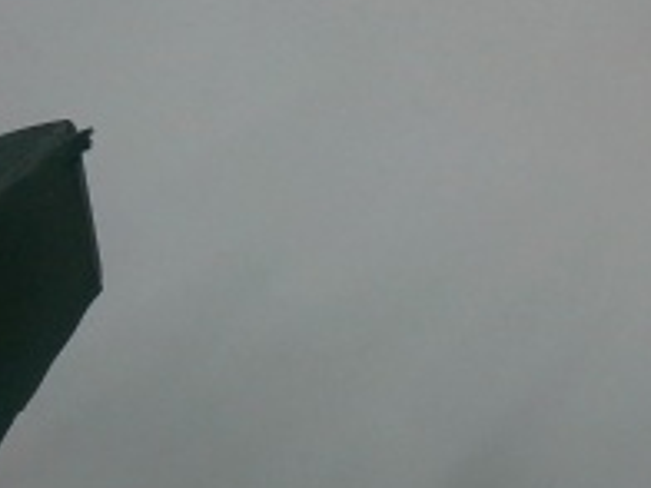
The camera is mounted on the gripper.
The picture puts point <107, 360> at a depth of 194 mm.
Out of point <337, 380> and point <200, 151>, closest to the camera is point <337, 380>.
Along the camera's viewing axis, point <164, 117> is 249 mm out.
